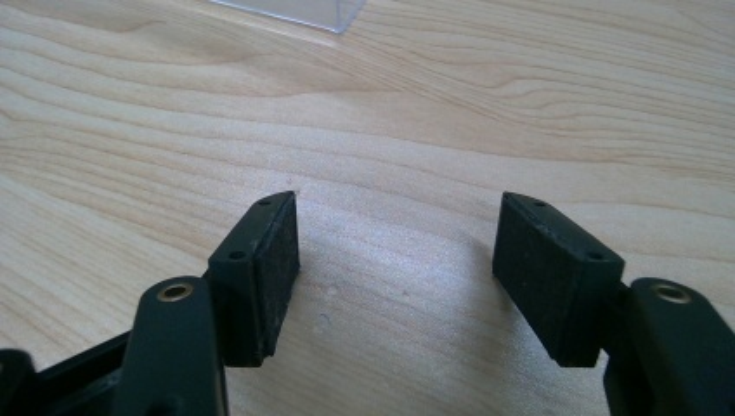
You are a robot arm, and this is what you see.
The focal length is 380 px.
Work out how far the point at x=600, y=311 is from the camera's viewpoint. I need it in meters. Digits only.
0.067
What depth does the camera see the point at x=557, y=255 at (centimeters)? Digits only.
7.0
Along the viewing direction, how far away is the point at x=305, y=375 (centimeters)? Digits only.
9.3
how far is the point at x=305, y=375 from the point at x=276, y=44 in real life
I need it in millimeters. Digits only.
128
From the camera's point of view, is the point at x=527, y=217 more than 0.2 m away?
no
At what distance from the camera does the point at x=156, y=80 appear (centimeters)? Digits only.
14.6
